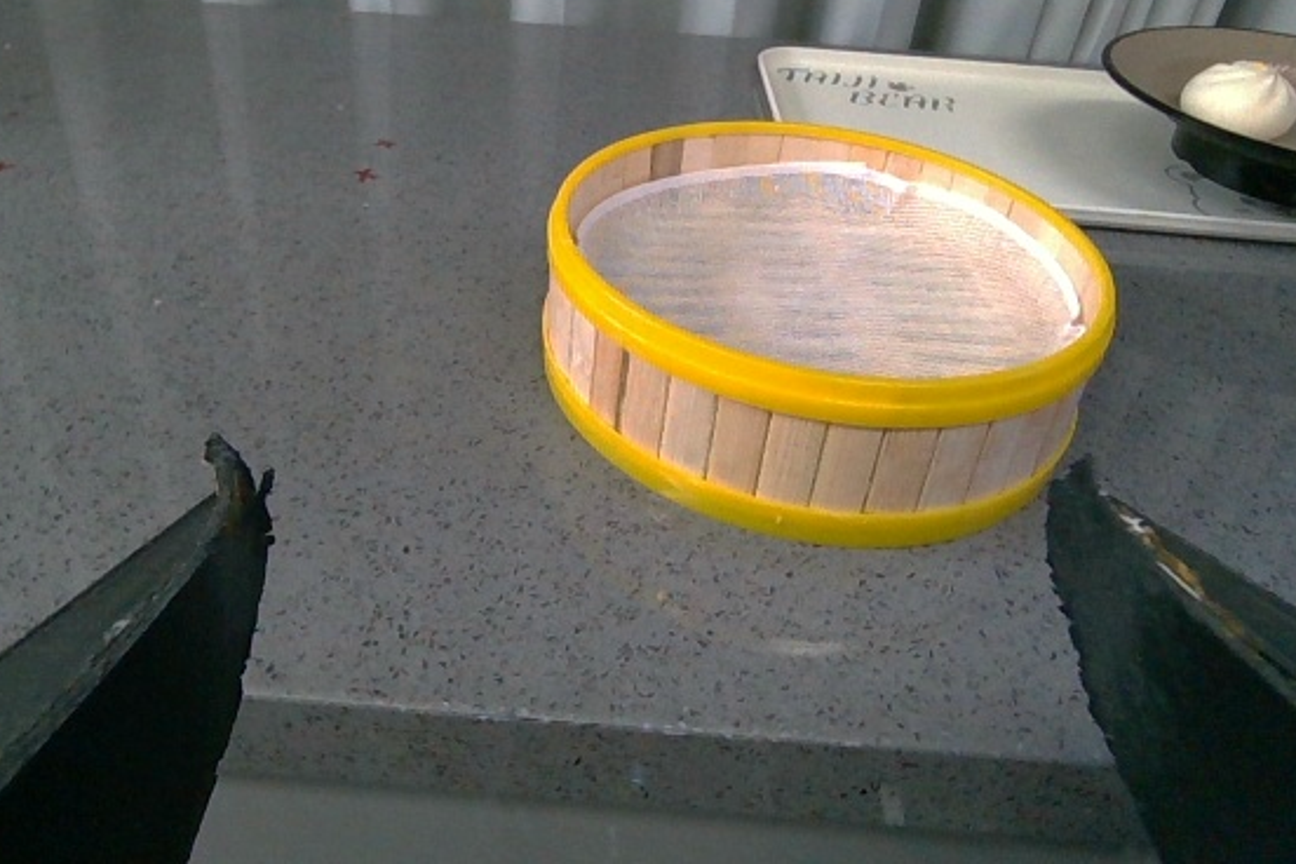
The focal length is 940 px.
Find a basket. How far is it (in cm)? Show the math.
Pixel: (912, 451)
Edges: (551, 280), (1083, 386)
Size in the image = sqrt((1083 - 551)^2 + (386 - 280)^2) = 542 px
Actual size: about 18.3 cm
Distance from the camera = focal length * actual size / size in the image = 940 * 18.3 / 542 = 31.7 cm
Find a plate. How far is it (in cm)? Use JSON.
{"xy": [1137, 59], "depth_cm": 60.6}
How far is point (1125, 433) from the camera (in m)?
0.377
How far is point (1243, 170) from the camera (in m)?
0.547
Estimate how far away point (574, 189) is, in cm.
39.3
